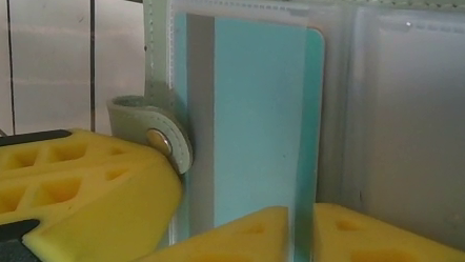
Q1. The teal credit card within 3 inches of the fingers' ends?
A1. yep

